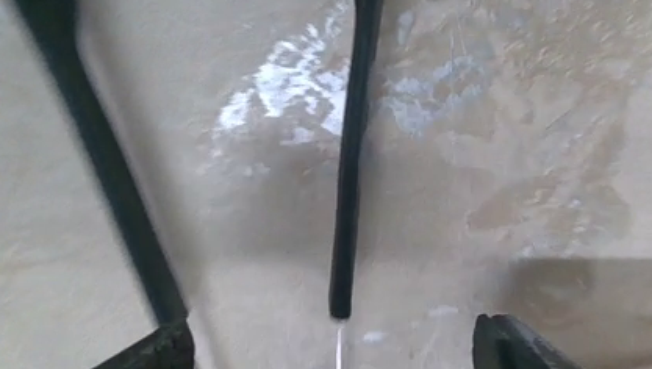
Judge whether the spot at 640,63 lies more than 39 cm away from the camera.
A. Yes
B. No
B
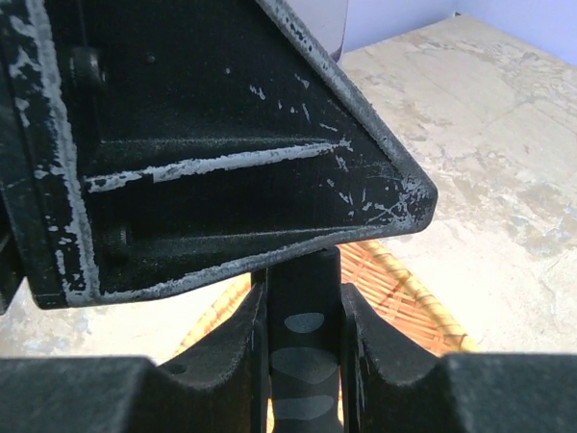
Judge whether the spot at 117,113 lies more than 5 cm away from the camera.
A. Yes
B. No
A
